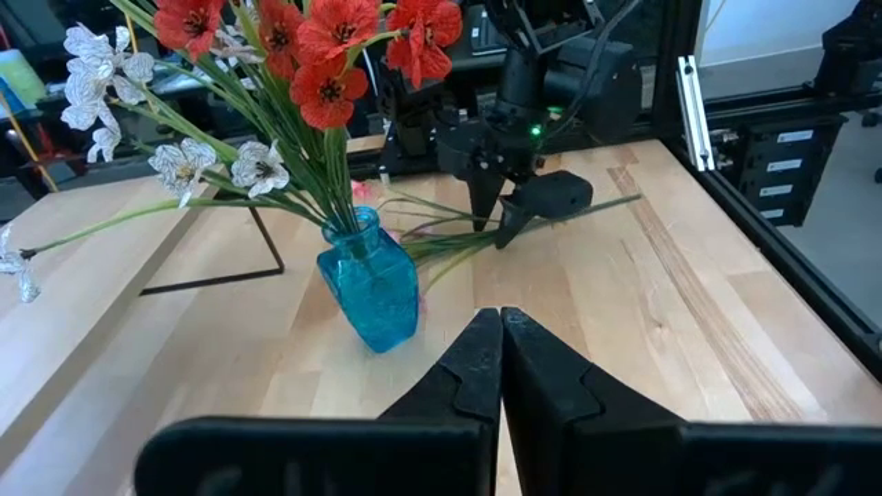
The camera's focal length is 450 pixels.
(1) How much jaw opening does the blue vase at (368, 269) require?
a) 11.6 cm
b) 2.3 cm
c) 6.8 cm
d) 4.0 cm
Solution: c)
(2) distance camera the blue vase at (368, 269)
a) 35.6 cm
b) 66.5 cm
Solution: a)
